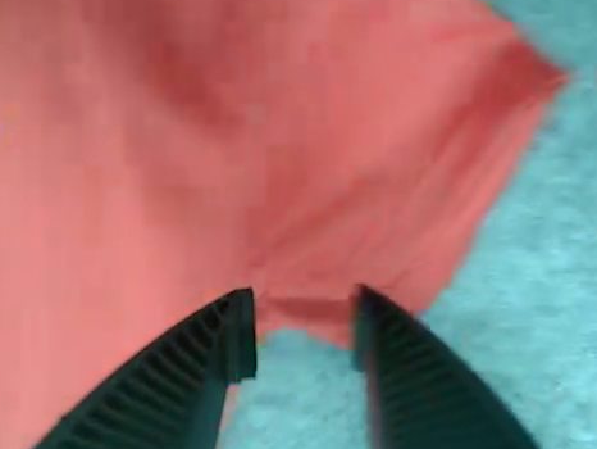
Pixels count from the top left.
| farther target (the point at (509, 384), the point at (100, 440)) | the point at (509, 384) |
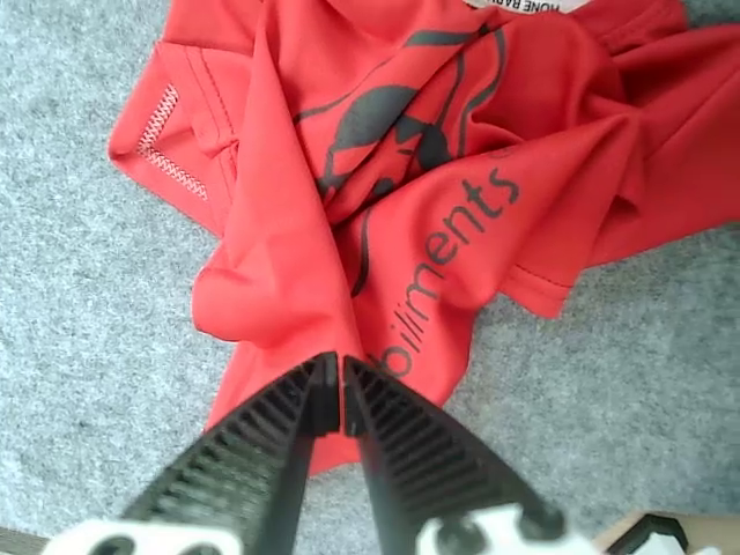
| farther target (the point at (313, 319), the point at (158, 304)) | the point at (158, 304) |
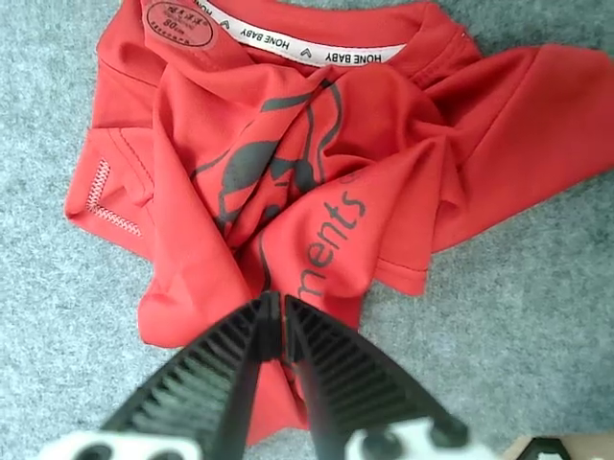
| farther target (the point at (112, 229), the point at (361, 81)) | the point at (112, 229) |
